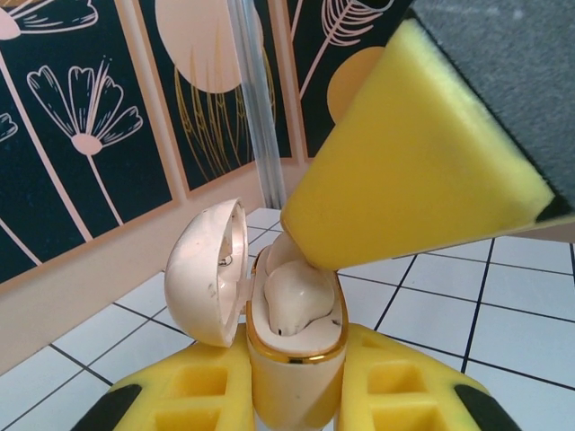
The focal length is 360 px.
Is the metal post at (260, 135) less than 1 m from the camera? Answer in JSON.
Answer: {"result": true}
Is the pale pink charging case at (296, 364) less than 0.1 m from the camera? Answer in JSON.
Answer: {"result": true}
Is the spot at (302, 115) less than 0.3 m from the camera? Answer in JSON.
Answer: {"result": false}
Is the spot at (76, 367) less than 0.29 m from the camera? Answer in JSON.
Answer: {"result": false}
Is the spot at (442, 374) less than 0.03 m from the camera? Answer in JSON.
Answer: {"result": false}
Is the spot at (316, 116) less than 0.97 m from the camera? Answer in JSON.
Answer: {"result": true}
